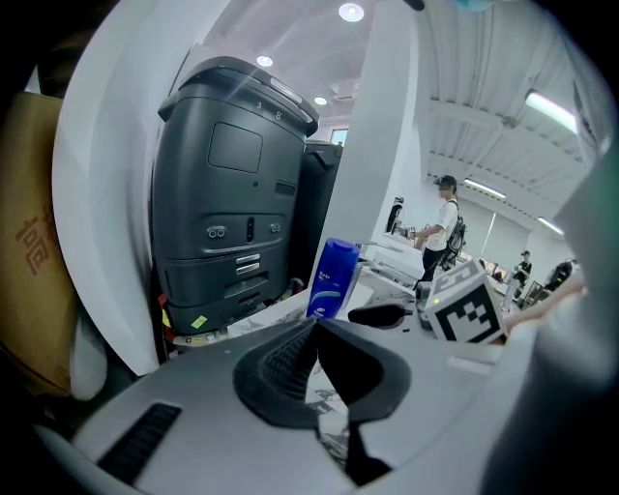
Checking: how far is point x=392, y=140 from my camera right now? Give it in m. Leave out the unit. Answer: 0.448
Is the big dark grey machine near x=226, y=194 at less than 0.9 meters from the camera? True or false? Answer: true
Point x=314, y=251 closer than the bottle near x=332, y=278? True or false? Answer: false
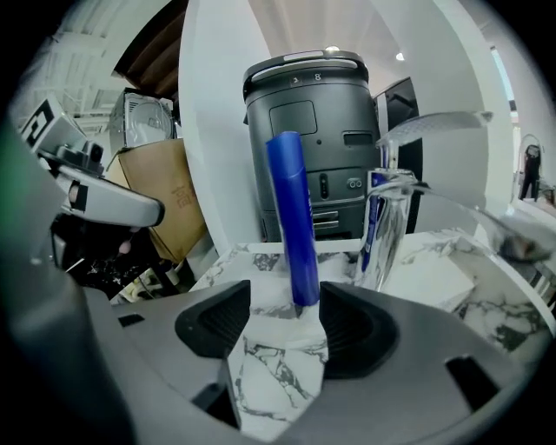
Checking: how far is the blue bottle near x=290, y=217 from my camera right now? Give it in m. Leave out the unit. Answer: 0.107
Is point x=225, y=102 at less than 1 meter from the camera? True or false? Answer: true
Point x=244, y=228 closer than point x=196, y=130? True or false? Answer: false
